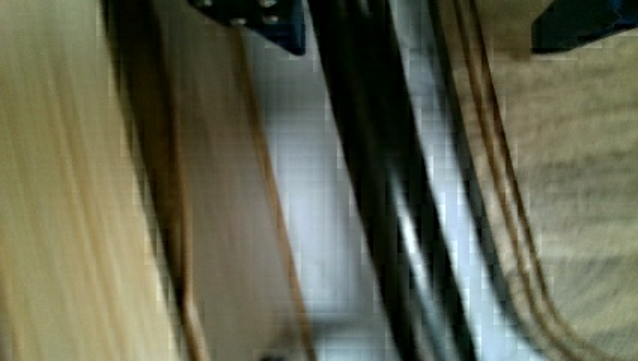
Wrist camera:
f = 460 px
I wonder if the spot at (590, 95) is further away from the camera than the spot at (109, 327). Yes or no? yes
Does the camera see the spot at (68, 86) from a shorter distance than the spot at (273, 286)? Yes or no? yes
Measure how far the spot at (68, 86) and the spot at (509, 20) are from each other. 167 mm
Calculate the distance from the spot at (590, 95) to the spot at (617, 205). 45 mm
